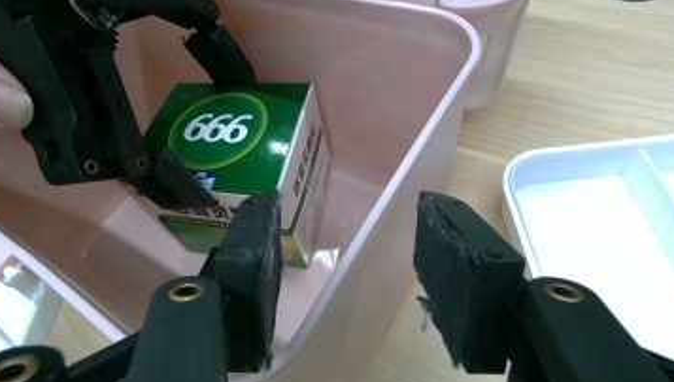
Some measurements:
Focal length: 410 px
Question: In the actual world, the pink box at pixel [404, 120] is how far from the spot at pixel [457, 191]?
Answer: Estimated: 7.4cm.

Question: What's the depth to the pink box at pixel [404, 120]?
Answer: Approximately 21.4cm.

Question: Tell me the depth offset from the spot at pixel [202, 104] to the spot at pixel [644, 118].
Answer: About 5.7cm.

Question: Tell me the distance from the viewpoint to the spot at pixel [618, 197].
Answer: Approximately 24.7cm.

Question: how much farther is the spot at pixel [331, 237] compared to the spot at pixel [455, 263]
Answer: Approximately 17.3cm.

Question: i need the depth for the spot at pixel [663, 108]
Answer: Around 28.3cm.

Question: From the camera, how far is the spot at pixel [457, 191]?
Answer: The camera is 26.3cm from the spot at pixel [457, 191].

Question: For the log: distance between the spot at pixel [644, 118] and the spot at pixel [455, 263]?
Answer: Straight line: 27.7cm.

